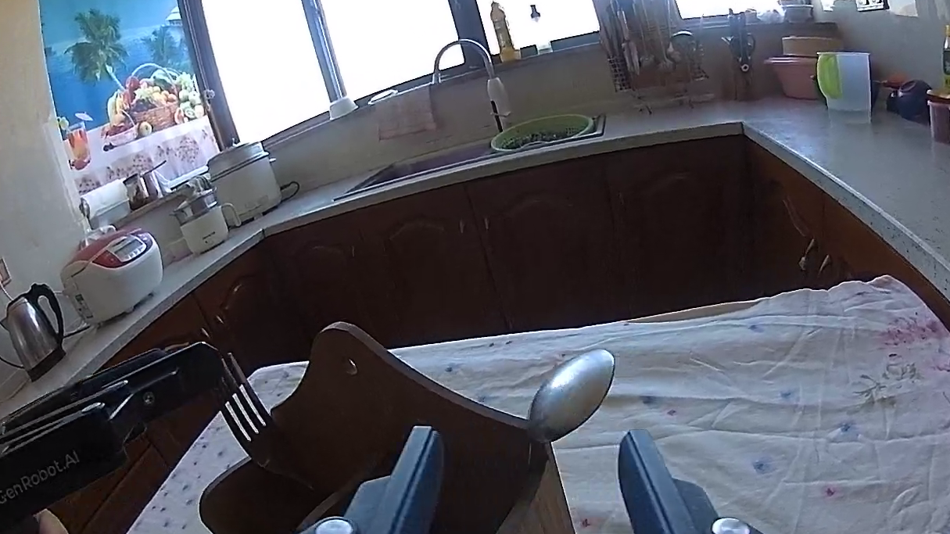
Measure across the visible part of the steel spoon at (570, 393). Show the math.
Actual span ~ 3.7 cm
Edge pixels: (529, 435), (611, 353)
Span in pixels = sqrt((611 - 529)**2 + (435 - 353)**2) = 116 px
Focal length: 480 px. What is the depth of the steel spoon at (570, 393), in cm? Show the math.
Depth = focal length * actual span / span in pixels = 480 * 3.7 / 116 = 15.3 cm
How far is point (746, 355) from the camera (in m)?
0.369
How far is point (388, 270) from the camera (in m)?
1.380
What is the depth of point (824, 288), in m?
0.667
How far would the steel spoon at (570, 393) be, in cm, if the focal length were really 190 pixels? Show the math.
Depth = focal length * actual span / span in pixels = 190 * 3.7 / 116 = 6.1 cm
